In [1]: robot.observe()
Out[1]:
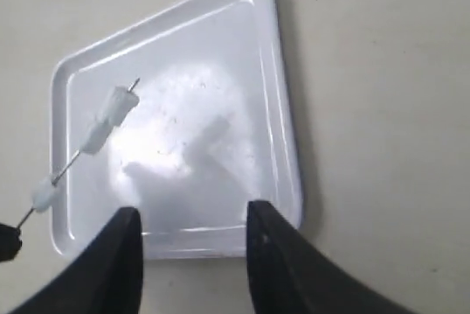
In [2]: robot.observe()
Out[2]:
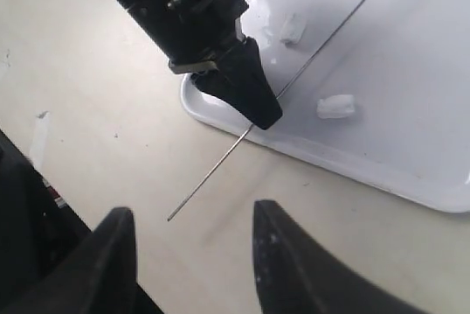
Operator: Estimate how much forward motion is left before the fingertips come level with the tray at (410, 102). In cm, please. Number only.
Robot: 22.0
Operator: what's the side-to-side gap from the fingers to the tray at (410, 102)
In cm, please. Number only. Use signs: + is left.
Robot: -17.4
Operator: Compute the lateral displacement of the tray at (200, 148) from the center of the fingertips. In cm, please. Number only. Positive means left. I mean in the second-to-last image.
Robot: -0.9
